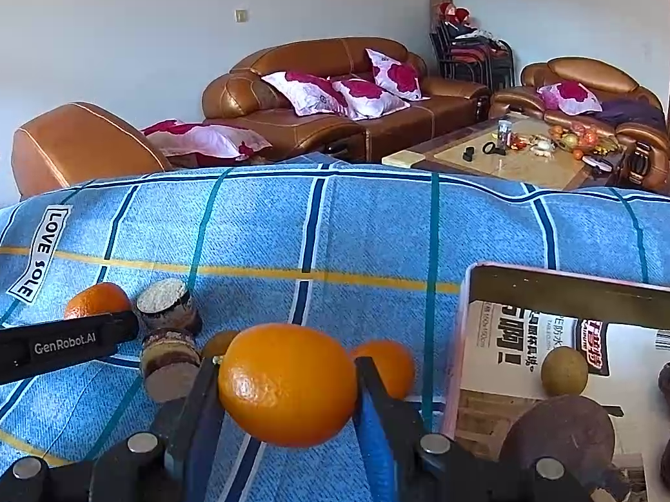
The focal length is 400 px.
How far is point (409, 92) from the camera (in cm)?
258.9
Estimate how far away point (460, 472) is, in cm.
6.6
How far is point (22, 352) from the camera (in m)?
0.120
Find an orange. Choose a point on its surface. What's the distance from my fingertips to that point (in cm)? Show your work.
Where the fingertips would meet: pixel (287, 373), depth ~ 12.9 cm
Orange: pixel (288, 385), depth ~ 9.7 cm
Forward = object depth - fingertip depth = 9.7 - 12.9 = -3.2 cm
Right of the fingertips ~ 0.0 cm
Down from the fingertips ~ -0.6 cm
Distance = sqrt(forward**2 + right**2 + down**2) = sqrt((-3.2)**2 + 0.0**2 + (-0.6)**2) = 3.3 cm
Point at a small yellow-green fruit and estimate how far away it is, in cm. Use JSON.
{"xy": [564, 370], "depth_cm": 15.3}
